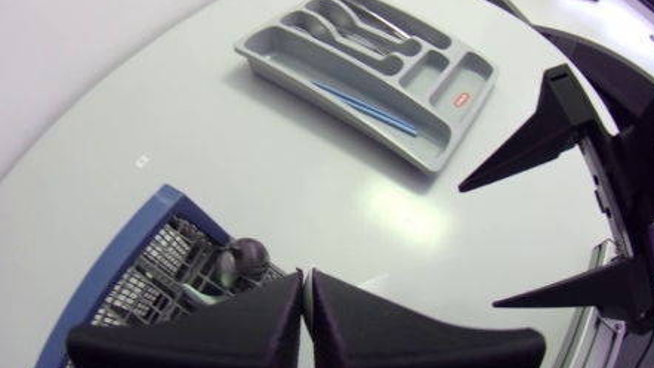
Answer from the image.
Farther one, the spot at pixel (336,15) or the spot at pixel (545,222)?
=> That would be the spot at pixel (336,15).
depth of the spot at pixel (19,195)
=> I'd estimate 402mm.
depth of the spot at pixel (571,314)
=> Roughly 329mm from the viewpoint.
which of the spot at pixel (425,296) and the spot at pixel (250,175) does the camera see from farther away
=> The spot at pixel (250,175) is the farther one.
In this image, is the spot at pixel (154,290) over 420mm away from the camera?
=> Nope
